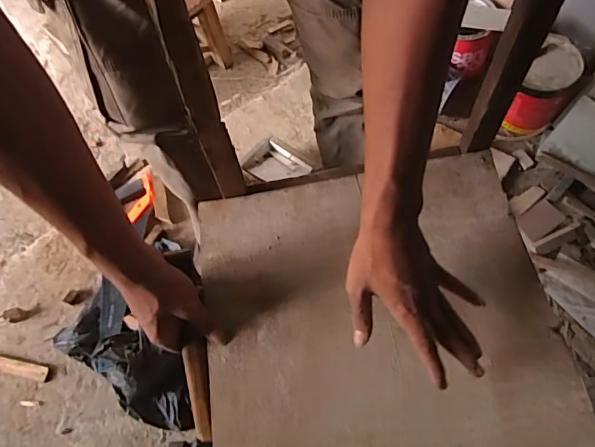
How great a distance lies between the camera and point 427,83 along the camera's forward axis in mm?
327

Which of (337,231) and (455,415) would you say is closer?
(455,415)

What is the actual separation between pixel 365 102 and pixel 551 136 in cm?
82.3

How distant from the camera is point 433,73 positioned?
323 millimetres

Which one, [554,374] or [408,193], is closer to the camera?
[408,193]

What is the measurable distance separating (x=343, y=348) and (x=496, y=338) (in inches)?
6.54

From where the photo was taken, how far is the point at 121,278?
16.69 inches

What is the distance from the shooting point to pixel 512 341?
0.47m

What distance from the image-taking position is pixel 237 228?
0.56 m

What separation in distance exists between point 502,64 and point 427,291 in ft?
0.75

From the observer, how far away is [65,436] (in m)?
0.89

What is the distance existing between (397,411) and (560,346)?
0.19 metres

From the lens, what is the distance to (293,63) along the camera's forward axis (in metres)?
1.26

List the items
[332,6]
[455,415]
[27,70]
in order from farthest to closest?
[332,6] → [455,415] → [27,70]

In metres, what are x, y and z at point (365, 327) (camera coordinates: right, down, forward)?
(0.068, 0.102, 0.436)

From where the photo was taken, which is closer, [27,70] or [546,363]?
[27,70]

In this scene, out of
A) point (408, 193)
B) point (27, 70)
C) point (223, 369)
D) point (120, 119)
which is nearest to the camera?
point (27, 70)

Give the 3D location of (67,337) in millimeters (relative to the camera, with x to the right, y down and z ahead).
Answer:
(-438, 222, 920)

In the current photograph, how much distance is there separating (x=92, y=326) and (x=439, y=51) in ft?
2.83

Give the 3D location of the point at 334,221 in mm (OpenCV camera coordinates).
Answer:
(47, -2, 550)

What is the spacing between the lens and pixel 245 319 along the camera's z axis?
1.666 feet

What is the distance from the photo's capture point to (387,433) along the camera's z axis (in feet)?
1.44

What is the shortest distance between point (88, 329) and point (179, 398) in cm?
23.7
